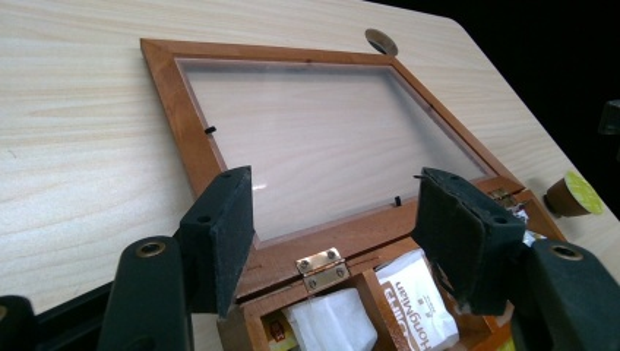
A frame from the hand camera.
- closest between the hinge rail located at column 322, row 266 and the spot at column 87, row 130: The hinge rail located at column 322, row 266.
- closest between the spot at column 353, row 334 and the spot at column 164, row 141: The spot at column 353, row 334.
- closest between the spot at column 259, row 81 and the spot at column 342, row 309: The spot at column 342, row 309.
